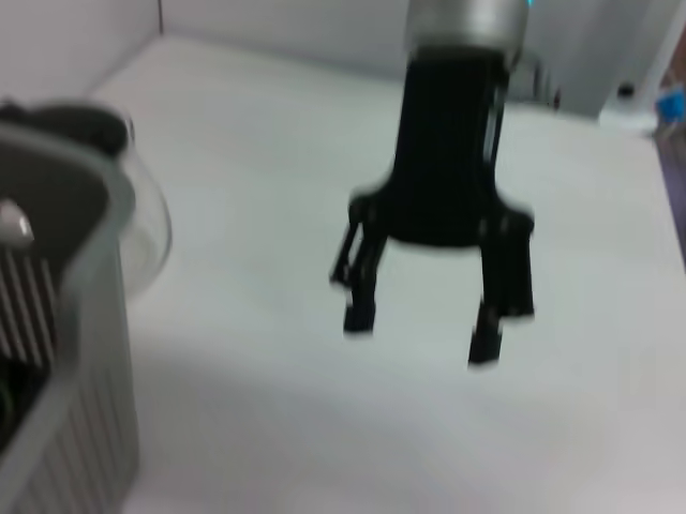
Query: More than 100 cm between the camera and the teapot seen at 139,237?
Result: no
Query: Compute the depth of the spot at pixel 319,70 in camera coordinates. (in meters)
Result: 0.769 m
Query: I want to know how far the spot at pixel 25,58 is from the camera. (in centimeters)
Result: 55.3 cm
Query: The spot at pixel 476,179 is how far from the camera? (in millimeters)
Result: 289 mm
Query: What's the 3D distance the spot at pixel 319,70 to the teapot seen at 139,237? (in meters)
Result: 0.357 m
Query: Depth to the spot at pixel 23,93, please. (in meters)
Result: 0.561 m
